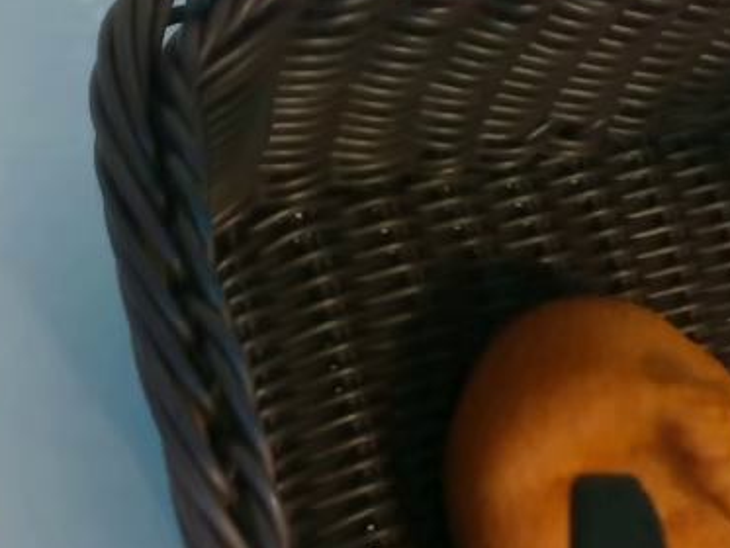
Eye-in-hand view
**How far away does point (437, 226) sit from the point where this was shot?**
around 138 mm

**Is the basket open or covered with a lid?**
Open, with no lid

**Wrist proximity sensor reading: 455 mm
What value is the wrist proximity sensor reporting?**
455 mm

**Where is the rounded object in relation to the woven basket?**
The rounded object is inside the woven basket.

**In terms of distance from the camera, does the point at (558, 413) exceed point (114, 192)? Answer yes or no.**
yes

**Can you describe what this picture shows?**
It is a close-up view of a dark woven basket on a pale blue surface, with a smooth, rounded orange-brown item in it and a dark fingertip-like part at the bottom edge.

